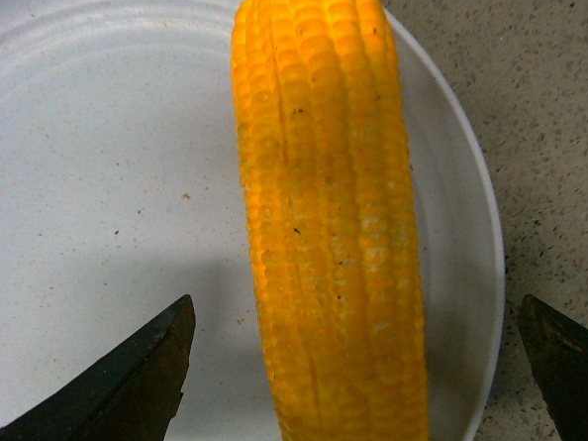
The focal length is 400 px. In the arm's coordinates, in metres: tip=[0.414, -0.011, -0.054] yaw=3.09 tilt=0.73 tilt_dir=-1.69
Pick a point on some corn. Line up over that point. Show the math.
Corn: at (327, 176)
Where the gripper would land: (348, 305)
Offset right in the image ≈ -0.007 m
Offset up in the image ≈ 0.029 m
Image right, in the arm's axes = (cos(yaw), sin(yaw)) = (cos(3.09), sin(3.09)) = (-0.999, 0.052)
Image up, in the arm's axes = (-sin(yaw), cos(yaw)) = (-0.052, -0.999)
Move = offset right * image right + offset up * image up = -0.007 * (-0.999, 0.052) + 0.029 * (-0.052, -0.999) = (0.005, -0.029) m
Target = tip + move = (0.414, -0.011) + (0.005, -0.029) = (0.419, -0.040) m
Distance to move = sqrt(0.005^2 + (-0.029)^2) = 0.029 m
Lined up already (within 0.02 m)? 0.029 >= 0.02, so no
